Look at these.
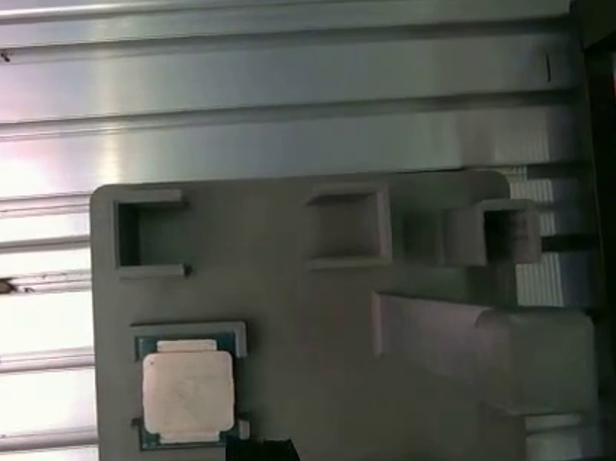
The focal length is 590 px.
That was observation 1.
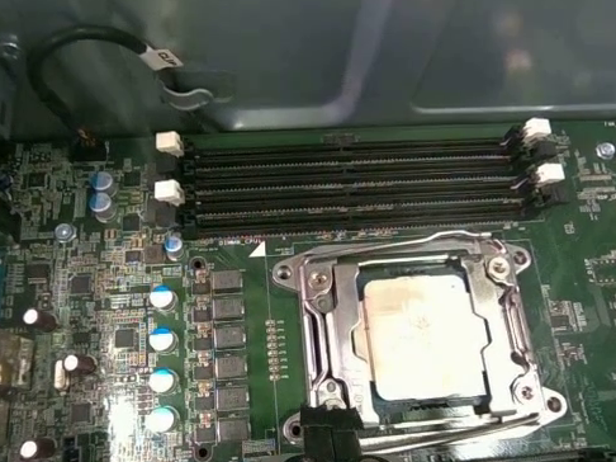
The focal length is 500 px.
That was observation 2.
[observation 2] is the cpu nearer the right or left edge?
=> right
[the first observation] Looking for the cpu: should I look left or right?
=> left
